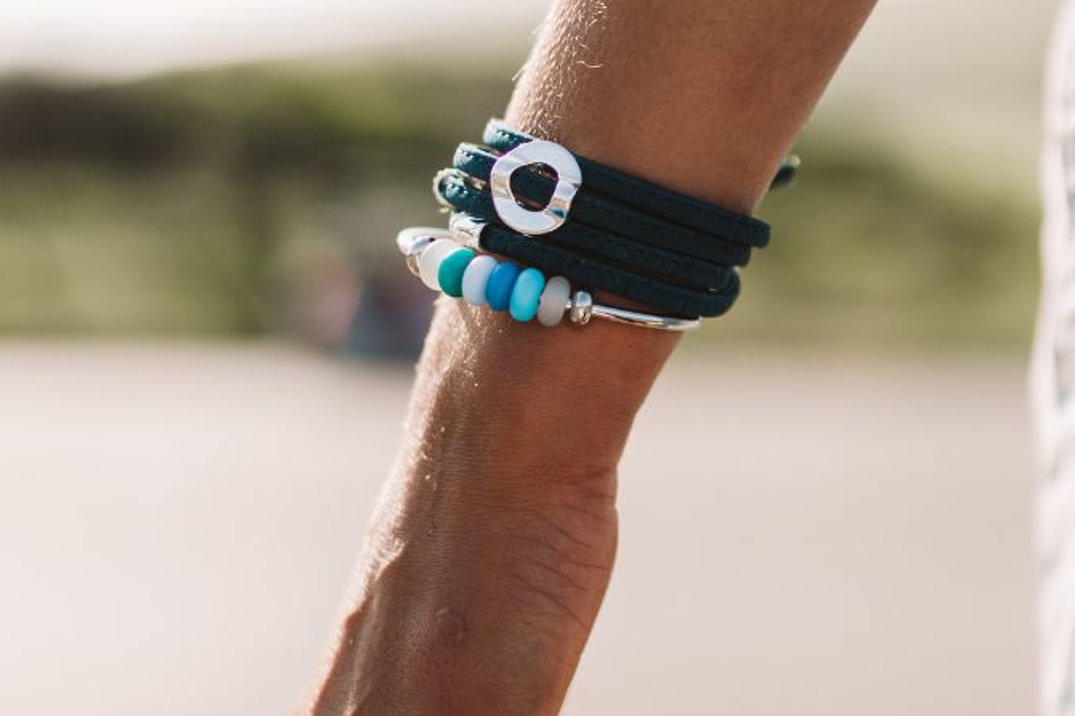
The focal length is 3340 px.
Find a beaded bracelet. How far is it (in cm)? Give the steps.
Location: (589, 246)
Edges: (401, 231), (745, 259)
Apparent span = √((745 − 401)² + (259 − 231)²) = 345 px
Physical span ≈ 7.5 cm
Distance = focal length × physical span / apparent span = 3340 × 7.5 / 345 = 72.6 cm
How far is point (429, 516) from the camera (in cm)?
73.1
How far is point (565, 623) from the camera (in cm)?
72.8
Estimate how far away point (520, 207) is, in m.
0.73
